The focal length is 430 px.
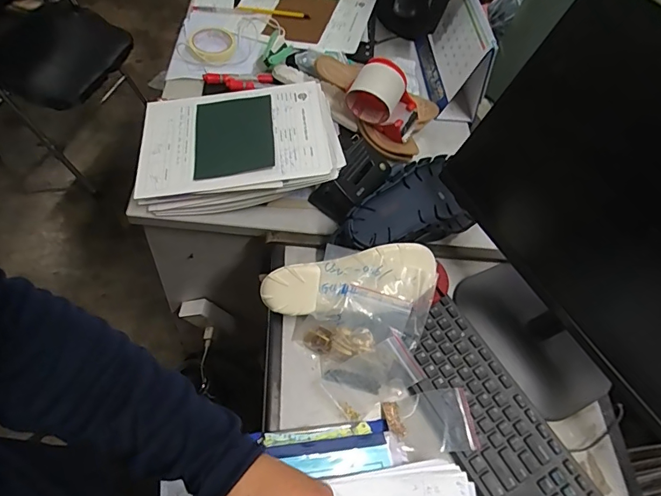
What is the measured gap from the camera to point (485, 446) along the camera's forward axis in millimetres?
556

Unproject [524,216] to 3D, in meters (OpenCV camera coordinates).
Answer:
(0.260, -0.043, 0.625)

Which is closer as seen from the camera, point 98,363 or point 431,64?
point 98,363

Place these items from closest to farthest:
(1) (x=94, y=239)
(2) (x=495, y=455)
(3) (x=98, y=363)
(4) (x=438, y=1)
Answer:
(3) (x=98, y=363) < (2) (x=495, y=455) < (4) (x=438, y=1) < (1) (x=94, y=239)

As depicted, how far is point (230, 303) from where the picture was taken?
3.083ft

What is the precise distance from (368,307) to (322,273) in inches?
2.85

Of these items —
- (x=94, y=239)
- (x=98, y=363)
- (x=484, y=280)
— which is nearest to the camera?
(x=98, y=363)

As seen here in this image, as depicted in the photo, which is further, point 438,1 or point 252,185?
point 438,1

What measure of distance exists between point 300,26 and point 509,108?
0.561 meters

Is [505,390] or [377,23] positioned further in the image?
[377,23]

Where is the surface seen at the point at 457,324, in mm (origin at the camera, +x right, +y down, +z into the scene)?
(173, 107, 629)

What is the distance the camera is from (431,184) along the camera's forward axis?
0.685 metres

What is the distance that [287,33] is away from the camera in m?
0.904

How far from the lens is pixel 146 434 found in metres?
0.292

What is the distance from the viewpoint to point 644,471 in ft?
3.722

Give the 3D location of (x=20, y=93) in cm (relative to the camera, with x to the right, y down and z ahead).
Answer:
(-85.2, -42.6, 107.2)

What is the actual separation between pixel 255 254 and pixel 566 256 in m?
0.463

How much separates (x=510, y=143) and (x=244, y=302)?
1.985 ft

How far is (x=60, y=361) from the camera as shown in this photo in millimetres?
282

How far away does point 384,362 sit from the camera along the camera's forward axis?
575 millimetres

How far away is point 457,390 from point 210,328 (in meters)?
0.569

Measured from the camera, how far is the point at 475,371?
1.970 feet

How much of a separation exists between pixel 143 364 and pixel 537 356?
21.97 inches
